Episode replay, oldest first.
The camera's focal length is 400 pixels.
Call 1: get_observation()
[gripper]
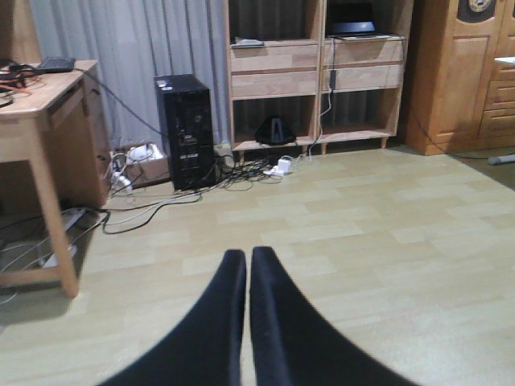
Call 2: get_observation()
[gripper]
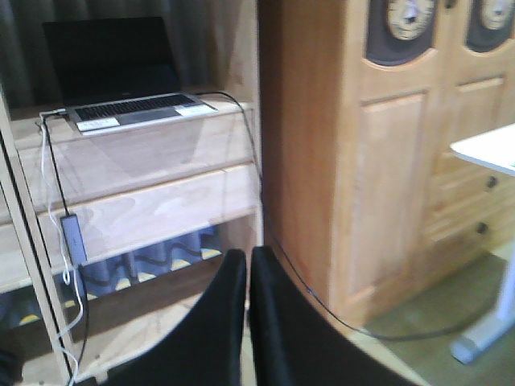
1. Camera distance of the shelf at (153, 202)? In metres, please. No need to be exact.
0.9 m
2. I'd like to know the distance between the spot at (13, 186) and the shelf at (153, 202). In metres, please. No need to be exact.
0.3 m
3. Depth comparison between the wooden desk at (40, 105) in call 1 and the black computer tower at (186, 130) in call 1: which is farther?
the black computer tower
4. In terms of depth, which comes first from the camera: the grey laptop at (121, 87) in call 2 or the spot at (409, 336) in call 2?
the grey laptop at (121, 87) in call 2
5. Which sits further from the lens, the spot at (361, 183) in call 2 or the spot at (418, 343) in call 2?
the spot at (418, 343) in call 2
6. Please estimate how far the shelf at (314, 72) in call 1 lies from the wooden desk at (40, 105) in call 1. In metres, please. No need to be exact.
1.7 m
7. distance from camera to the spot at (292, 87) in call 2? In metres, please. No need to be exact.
1.0 m
